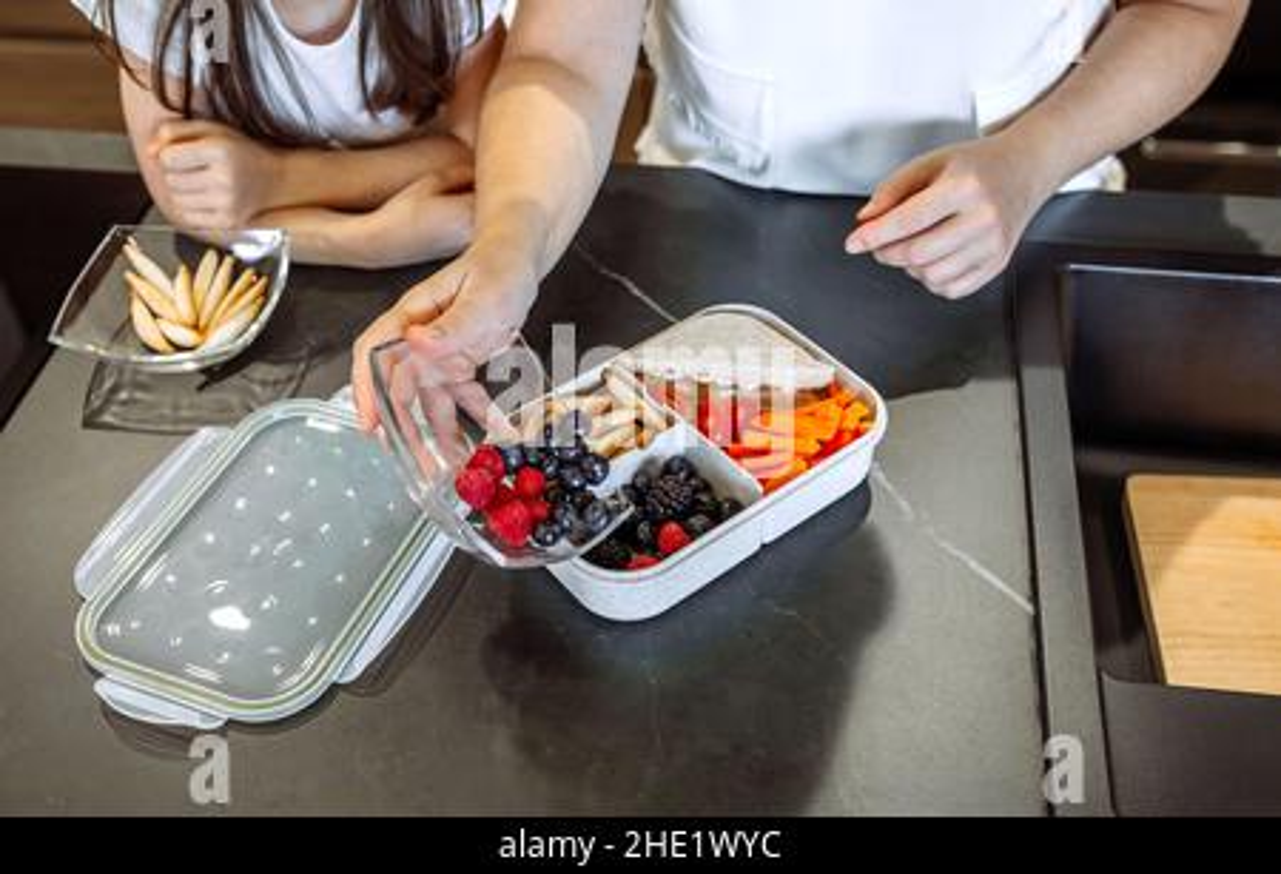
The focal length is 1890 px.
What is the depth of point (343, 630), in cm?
100.2
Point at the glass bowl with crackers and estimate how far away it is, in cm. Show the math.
Position in the image: (175, 297)
Opposite edges: (55, 323), (288, 271)
Span in the image = √((288 - 55)² + (323 - 271)²) = 239 px
Physical span ≈ 14.9 cm
Distance from the camera = focal length × physical span / span in the image = 1890 × 14.9 / 239 = 117.8 cm
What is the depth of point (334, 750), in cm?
96.5
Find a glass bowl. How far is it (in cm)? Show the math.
Position in the image: (169, 251)
Opposite edges: (49, 334), (288, 260)
Span in the image = √((288 - 49)² + (334 - 260)²) = 250 px
Physical span ≈ 15.6 cm
Distance from the camera = focal length × physical span / span in the image = 1890 × 15.6 / 250 = 117.9 cm
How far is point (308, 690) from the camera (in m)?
0.98
